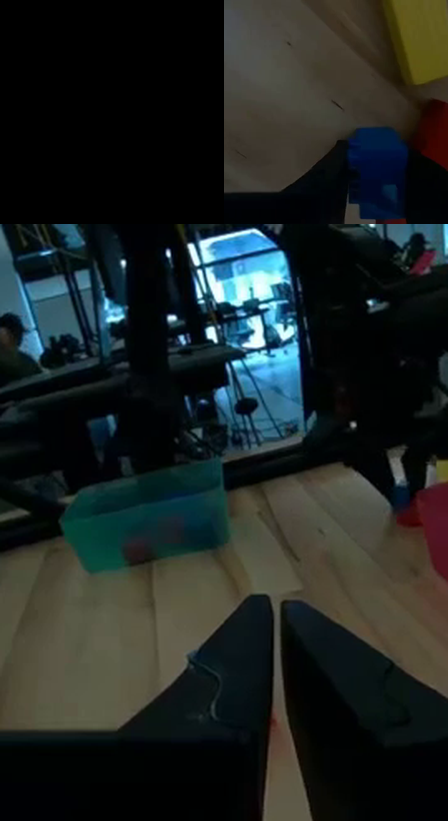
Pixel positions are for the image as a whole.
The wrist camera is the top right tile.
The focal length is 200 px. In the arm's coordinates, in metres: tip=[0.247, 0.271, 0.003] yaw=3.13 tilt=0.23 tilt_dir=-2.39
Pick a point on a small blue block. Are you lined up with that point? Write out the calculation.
Small blue block: pixel (377, 156)
Going straight down, the gripper lands at: (371, 148)
Error right in the picture ≈ -0.004 m
Error up in the picture ≈ 0.008 m, ignoring height (the point only appears below the landing spot because of the viewpoint)
Picture right, in the arm's axes = (cos(yaw), sin(yaw)) = (cos(3.13), sin(3.13)) = (-1.000, 0.012)
Picture up, in the arm's axes = (-sin(yaw), cos(yaw)) = (-0.012, -1.000)
Move = error right × picture right + error up × picture up = -0.004 × (-1.000, 0.012) + 0.008 × (-0.012, -1.000) = (0.004, -0.008) m
Goal = tip + move = (0.247, 0.271) + (0.004, -0.008) = (0.251, 0.263) m
Length of the move = √(0.004² + (-0.008)²) = 0.009 m
Lined up (within 0.02 m)? 0.009 < 0.02, so yes
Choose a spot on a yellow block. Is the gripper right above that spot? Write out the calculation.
Yellow block: pixel (420, 37)
Going straight down, the gripper lands at: (371, 148)
Error right in the picture ≈ 0.019 m
Error up in the picture ≈ 0.056 m
Picture right, in the arm's axes = (cos(yaw), sin(yaw)) = (cos(3.13), sin(3.13)) = (-1.000, 0.012)
Picture up, in the arm's axes = (-sin(yaw), cos(yaw)) = (-0.012, -1.000)
Move = error right × picture right + error up × picture up = 0.019 × (-1.000, 0.012) + 0.056 × (-0.012, -1.000) = (-0.020, -0.056) m
Goal = tip + move = (0.247, 0.271) + (-0.020, -0.056) = (0.227, 0.215) m
Length of the move = √((-0.020)² + (-0.056)²) = 0.059 m
Lined up (within 0.02 m)? 0.059 ≥ 0.02, so no
